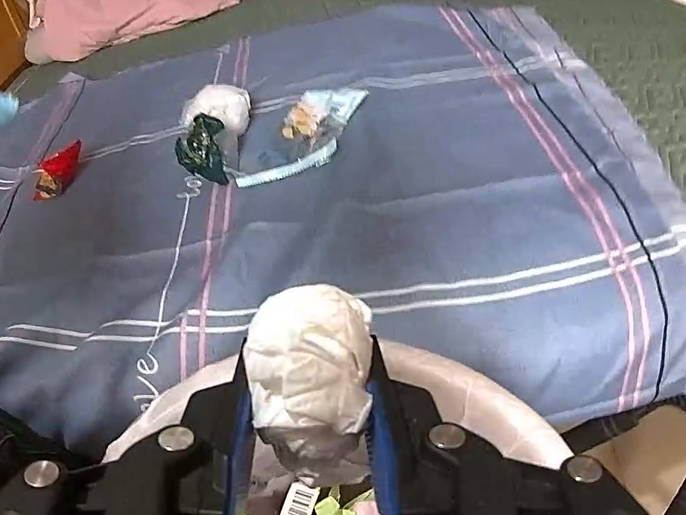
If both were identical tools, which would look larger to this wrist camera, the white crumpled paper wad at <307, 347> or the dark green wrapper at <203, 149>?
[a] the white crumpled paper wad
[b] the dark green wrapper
a
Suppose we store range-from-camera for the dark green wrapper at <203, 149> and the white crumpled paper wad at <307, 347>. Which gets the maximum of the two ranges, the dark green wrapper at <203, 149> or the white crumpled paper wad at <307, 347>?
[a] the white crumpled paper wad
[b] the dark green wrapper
b
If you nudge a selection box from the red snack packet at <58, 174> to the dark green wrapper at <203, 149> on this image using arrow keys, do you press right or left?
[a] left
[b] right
b
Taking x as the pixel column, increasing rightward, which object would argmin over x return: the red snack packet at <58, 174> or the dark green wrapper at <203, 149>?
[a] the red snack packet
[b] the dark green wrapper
a
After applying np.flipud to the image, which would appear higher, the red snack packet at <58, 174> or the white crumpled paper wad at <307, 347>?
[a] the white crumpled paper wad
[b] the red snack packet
a
